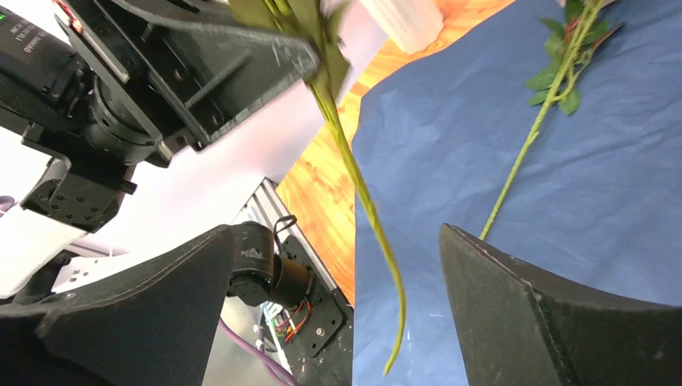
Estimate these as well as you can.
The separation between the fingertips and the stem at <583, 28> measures 38 cm.
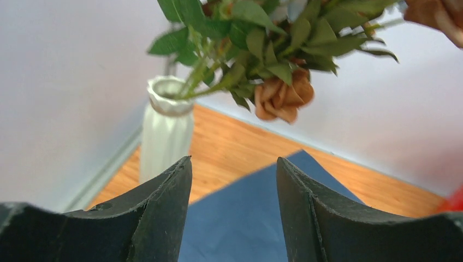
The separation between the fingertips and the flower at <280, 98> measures 7 cm.
